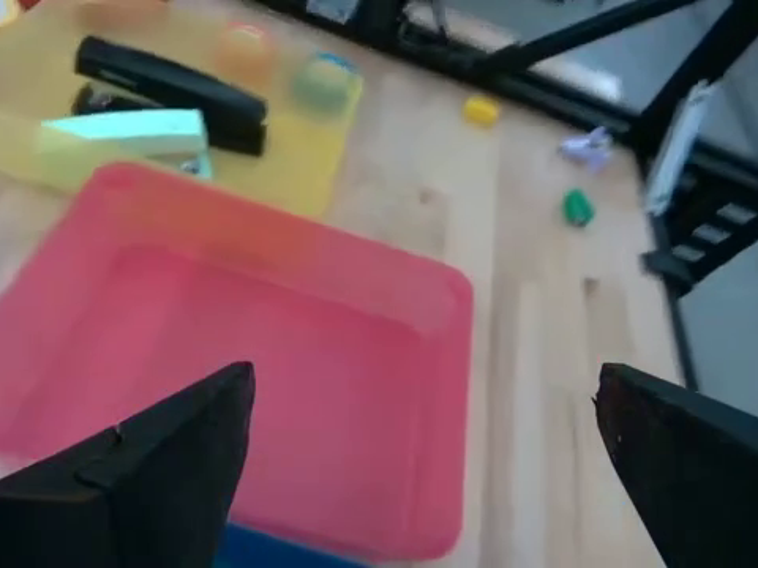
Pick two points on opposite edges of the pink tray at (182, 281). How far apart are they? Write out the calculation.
Physical size ~ 25.3 cm
Opposite edges: (5, 293), (464, 423)
Size in the image = sqrt((464 - 5)**2 + (423 - 293)**2) = 477 px
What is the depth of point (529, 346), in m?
0.425
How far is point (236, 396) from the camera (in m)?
0.096
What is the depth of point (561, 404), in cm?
40.0
